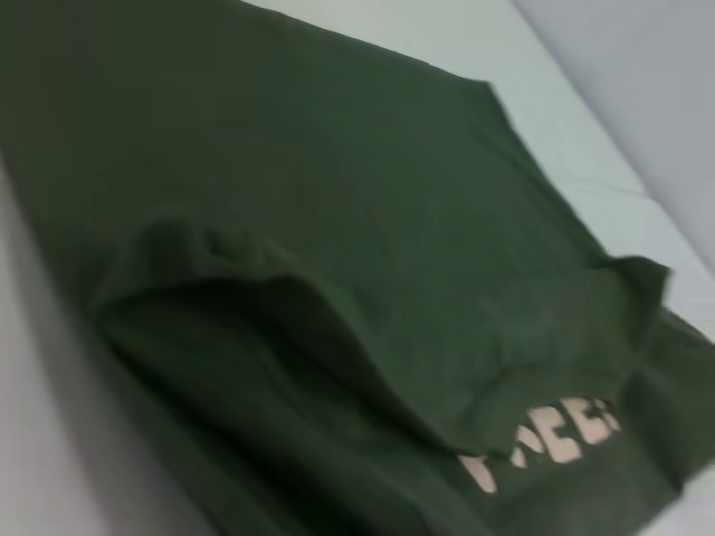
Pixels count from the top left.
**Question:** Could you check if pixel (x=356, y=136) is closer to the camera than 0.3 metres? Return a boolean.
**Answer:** false

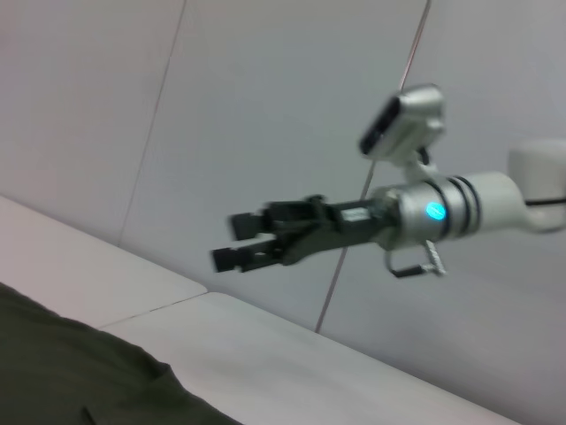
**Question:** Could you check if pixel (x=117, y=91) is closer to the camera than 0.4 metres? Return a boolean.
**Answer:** false

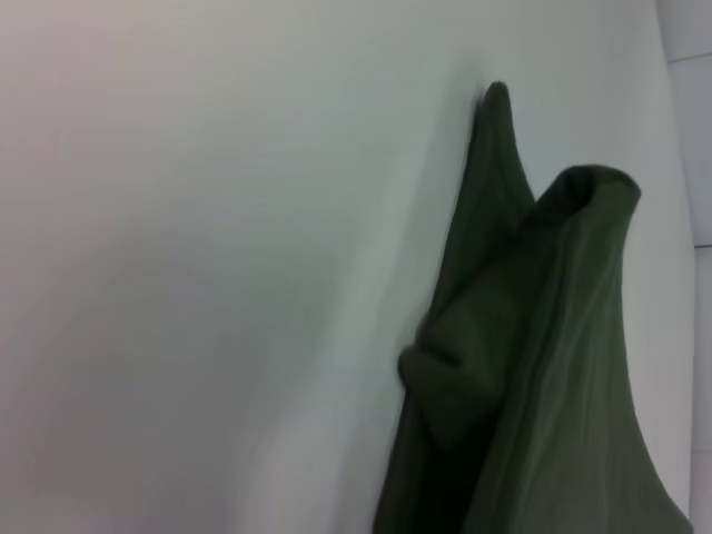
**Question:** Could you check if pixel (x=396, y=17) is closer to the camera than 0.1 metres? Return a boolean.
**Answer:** false

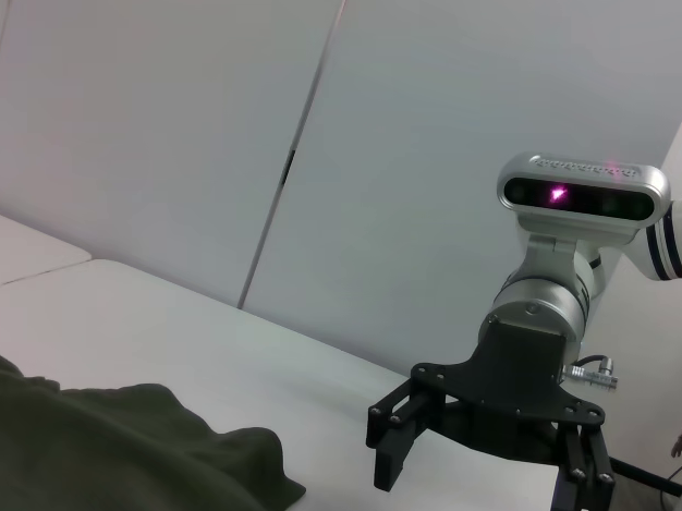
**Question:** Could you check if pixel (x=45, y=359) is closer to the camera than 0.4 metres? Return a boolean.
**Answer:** false

